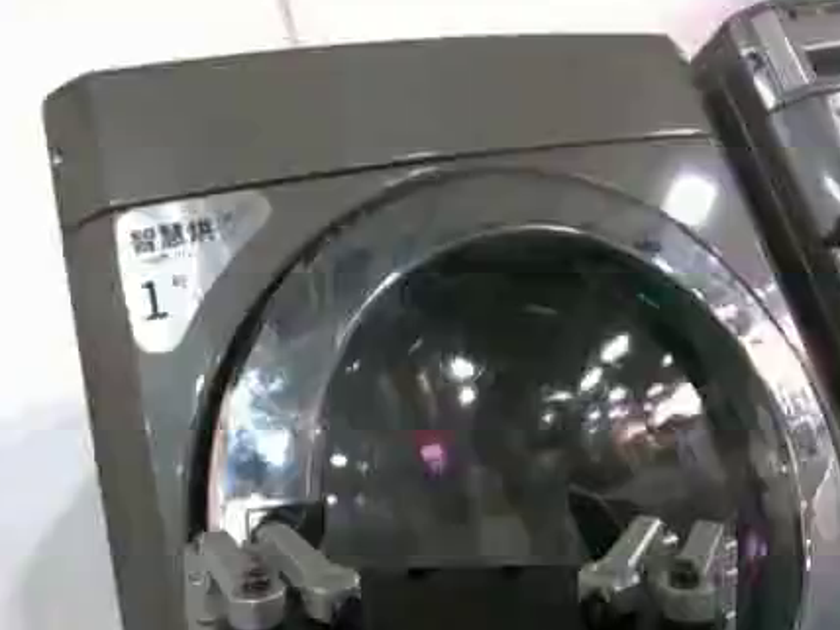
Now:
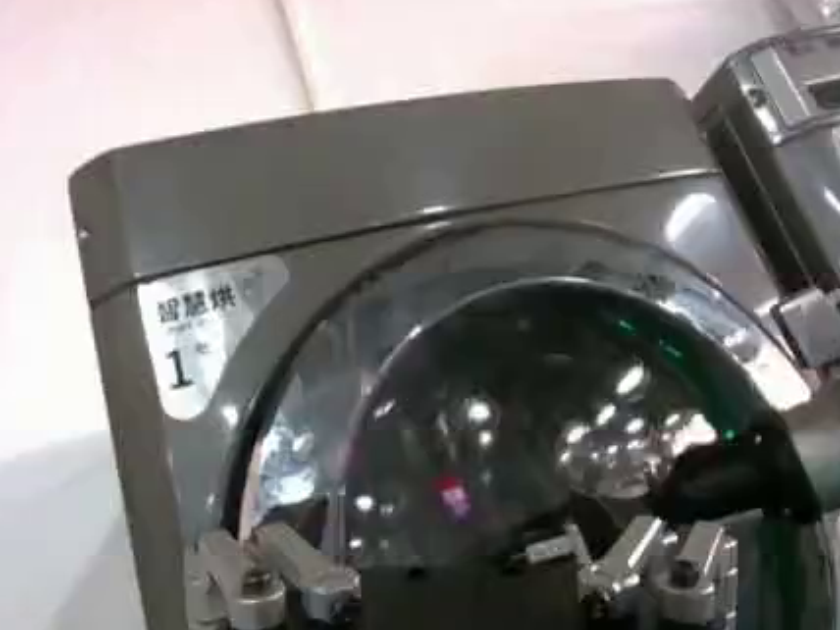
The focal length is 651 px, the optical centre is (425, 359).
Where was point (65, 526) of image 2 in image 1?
[35, 479]
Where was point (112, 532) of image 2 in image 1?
[81, 495]
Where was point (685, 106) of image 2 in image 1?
[683, 67]
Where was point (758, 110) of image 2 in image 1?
[756, 74]
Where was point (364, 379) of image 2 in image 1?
[340, 323]
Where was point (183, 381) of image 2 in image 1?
[157, 313]
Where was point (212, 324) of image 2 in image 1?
[189, 258]
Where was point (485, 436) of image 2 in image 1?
[466, 394]
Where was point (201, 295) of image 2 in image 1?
[179, 227]
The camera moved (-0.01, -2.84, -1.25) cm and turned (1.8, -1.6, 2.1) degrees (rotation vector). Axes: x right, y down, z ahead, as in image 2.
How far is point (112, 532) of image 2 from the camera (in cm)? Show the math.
In image 1: (81, 495)
Lens distortion: small
Without the rotation = (81, 495) rotated by (-1.8, 1.6, -2.1) degrees = (107, 527)
Parallax in x = 107 - 112 = -5 px, too small to triangulate
Depth by eye ≈ 114.3 cm
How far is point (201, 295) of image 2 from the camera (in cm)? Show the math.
In image 1: (179, 227)
Lens distortion: small
Without the rotation = (179, 227) rotated by (-1.8, 1.6, -2.1) degrees = (197, 258)
Parallax in y = 258 - 295 = -37 px
Pixels from centre = 258 - 359 = -101 px
Depth = (focal length · move down - pixels from centre · move ahead) / parallax = (651 · (-2.84) - (-101) · (-1.25)) / (-37) = (-1848.84 - 126.25) / (-37) = -1975.09 / (-37) = 53.4 cm
